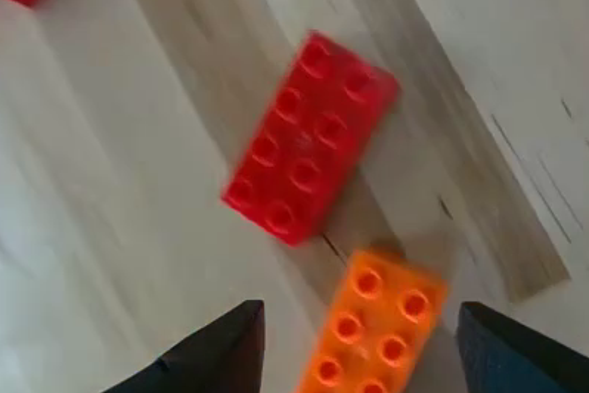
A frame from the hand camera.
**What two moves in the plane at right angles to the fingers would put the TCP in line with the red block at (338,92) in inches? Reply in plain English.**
Just 0.3 inches left and 1.9 inches up.

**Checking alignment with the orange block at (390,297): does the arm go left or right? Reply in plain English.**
Easy: right.

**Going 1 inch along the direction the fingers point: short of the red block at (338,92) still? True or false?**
true

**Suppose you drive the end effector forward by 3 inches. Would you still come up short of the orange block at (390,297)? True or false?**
false

